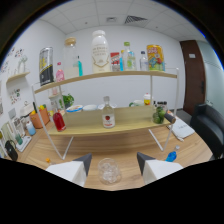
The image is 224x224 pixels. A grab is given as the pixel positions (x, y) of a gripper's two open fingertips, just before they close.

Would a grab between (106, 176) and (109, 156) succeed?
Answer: No

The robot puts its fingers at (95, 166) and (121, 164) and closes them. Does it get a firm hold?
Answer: Yes

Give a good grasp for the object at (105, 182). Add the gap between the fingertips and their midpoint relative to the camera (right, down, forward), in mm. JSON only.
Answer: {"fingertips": [[95, 175], [121, 169]], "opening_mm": 89, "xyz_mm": [-11, 197, 235]}

